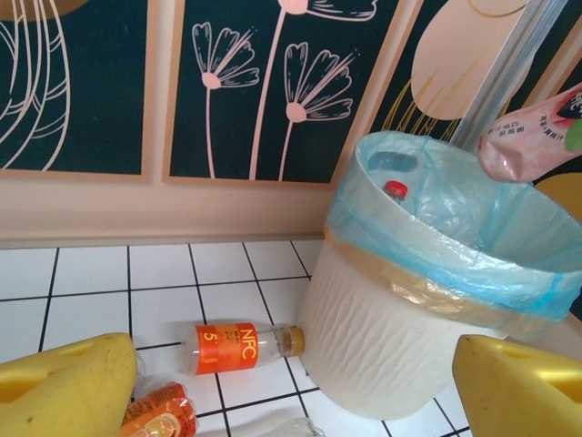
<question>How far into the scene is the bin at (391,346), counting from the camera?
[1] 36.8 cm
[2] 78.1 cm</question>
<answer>1</answer>
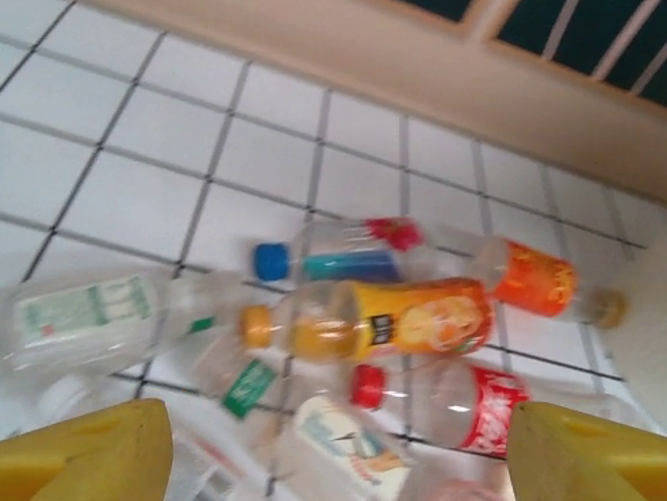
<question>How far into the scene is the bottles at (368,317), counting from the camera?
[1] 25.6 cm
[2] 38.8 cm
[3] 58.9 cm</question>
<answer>2</answer>
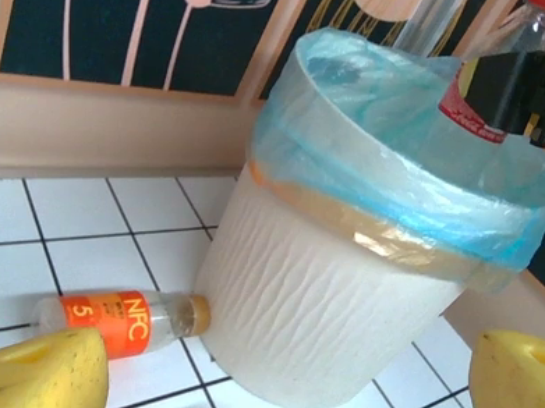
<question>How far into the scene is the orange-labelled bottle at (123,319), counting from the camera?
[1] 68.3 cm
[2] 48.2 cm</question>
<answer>2</answer>
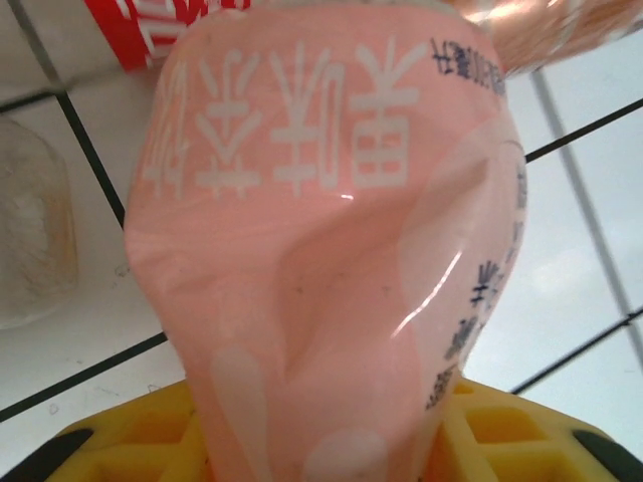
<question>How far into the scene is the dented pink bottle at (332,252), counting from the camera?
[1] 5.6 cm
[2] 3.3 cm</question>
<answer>1</answer>
